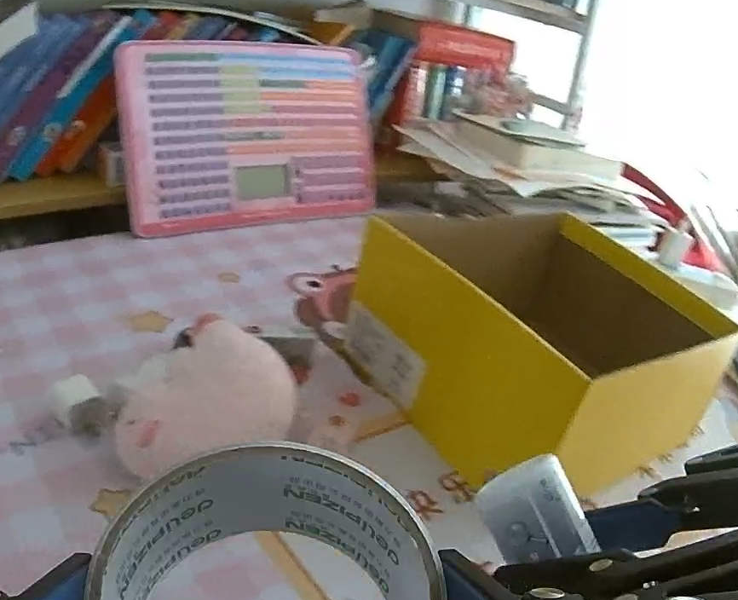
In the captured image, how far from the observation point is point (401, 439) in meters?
0.436

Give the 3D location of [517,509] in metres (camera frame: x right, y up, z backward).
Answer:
(0.051, -0.068, -0.202)

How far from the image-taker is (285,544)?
1.092 ft

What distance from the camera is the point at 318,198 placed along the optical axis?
0.769 metres

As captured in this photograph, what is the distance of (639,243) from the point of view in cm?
89.3

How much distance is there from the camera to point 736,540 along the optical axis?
0.460ft

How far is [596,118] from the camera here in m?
1.554

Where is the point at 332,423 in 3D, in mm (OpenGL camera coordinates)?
(-23, -79, -407)

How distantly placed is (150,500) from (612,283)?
51.8 centimetres

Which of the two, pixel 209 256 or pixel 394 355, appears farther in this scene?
pixel 209 256

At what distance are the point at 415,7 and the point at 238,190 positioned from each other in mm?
606

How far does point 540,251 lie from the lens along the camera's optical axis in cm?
61.7

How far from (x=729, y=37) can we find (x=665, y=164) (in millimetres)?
722

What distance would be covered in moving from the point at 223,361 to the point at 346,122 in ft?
1.680

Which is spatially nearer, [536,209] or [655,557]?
[655,557]

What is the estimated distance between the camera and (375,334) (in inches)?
18.77

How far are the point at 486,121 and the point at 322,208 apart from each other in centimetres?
30.3

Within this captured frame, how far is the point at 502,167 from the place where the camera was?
0.807 meters

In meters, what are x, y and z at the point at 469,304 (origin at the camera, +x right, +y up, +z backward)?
(0.063, -0.002, -0.394)

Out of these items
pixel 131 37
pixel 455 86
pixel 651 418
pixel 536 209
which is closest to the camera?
pixel 651 418

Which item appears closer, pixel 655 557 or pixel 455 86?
pixel 655 557

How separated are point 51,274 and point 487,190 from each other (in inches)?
21.23

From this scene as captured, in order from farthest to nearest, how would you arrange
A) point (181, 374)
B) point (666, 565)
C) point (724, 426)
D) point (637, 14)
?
point (637, 14), point (724, 426), point (181, 374), point (666, 565)
